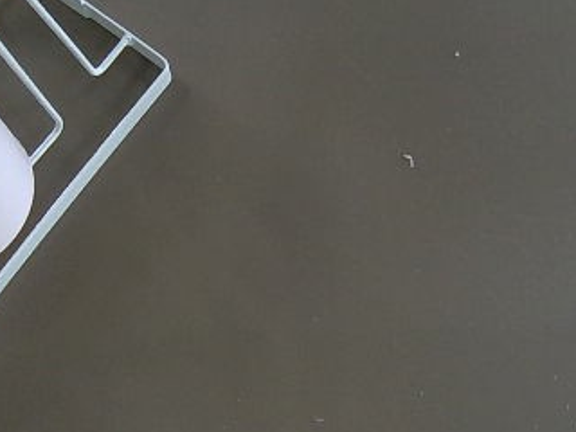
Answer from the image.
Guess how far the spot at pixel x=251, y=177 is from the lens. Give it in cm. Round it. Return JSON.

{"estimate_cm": 43}

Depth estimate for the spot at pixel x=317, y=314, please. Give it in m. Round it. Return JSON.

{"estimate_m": 0.41}

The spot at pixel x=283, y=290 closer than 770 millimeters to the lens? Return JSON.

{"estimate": true}

